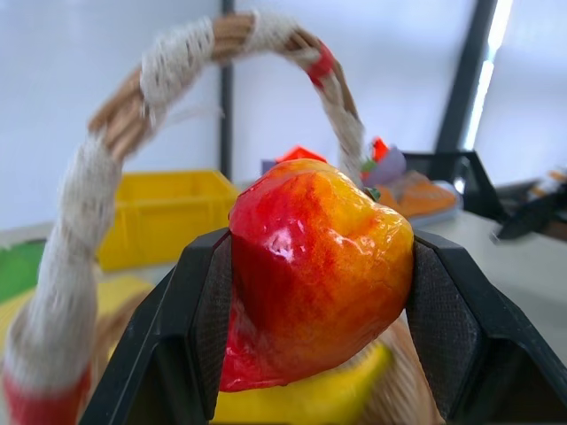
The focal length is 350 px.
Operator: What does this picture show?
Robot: A black two-fingered gripper holds a shiny red and yellow fruit-like object over a basket with a wrapped handle, with a yellow bin and other items blurred behind.
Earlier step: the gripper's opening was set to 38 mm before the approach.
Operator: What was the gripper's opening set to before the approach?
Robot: 38 mm
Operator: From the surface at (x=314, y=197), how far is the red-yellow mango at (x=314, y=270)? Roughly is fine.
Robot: 2 cm
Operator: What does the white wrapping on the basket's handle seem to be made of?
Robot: Yarn or string
